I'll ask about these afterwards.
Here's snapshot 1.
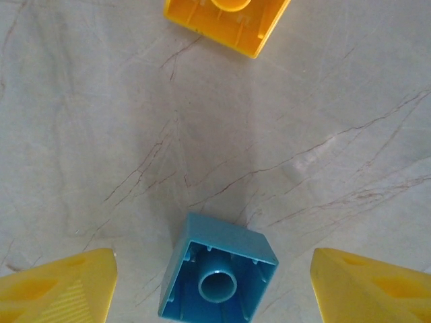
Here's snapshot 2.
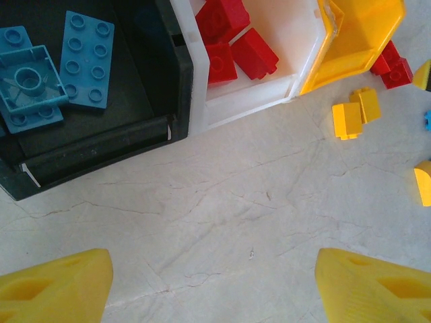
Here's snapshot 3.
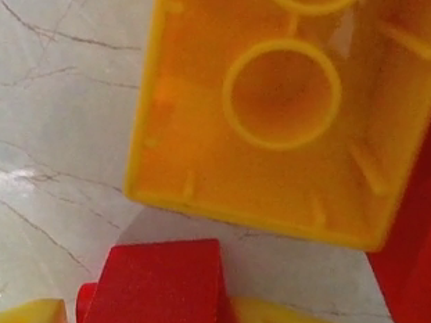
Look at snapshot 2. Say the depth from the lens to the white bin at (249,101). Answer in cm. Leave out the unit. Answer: 22.1
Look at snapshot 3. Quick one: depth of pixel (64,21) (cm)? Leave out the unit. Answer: 8.0
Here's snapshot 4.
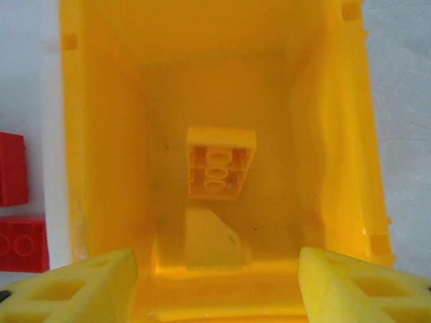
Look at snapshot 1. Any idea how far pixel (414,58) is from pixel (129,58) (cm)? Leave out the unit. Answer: 10.3
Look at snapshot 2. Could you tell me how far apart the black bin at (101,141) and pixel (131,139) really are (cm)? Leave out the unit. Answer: 2.0
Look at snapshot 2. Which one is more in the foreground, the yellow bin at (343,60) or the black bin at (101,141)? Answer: black bin
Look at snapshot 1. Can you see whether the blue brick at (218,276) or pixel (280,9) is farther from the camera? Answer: blue brick at (218,276)
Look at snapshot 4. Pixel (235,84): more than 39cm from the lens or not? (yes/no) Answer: no
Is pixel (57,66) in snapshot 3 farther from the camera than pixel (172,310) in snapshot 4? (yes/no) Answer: no
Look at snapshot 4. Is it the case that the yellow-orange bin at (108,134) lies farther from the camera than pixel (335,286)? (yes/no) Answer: yes
